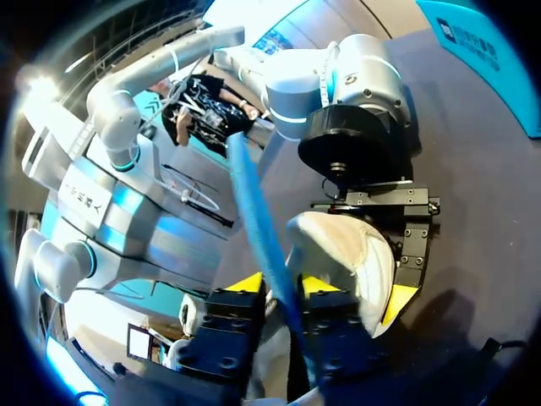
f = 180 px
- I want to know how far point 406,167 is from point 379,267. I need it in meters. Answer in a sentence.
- The vector from point 406,167 to point 379,267 has a length of 0.155 meters.
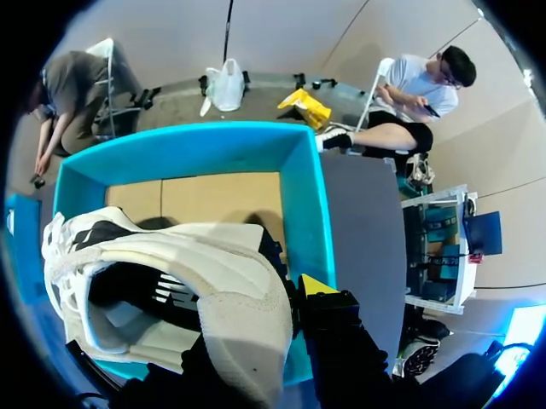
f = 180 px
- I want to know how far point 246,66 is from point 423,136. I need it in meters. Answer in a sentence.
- The vector from point 246,66 to point 423,136 has a length of 1.319 meters.
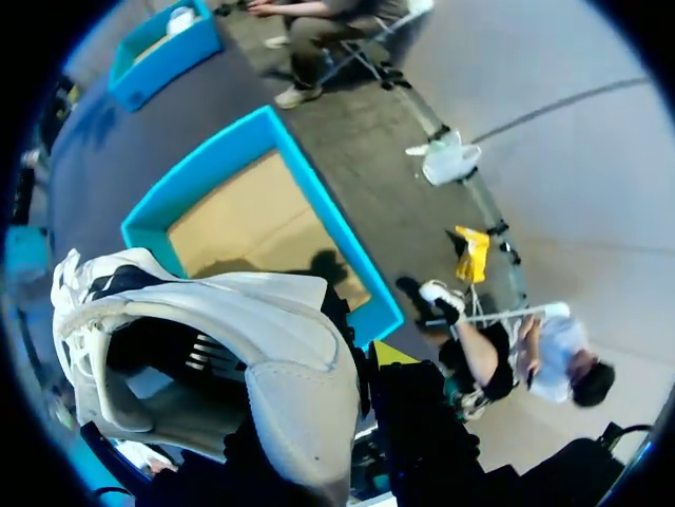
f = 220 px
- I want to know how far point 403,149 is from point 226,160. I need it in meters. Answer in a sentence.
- The vector from point 403,149 to point 226,160 has a length of 1.215 meters.
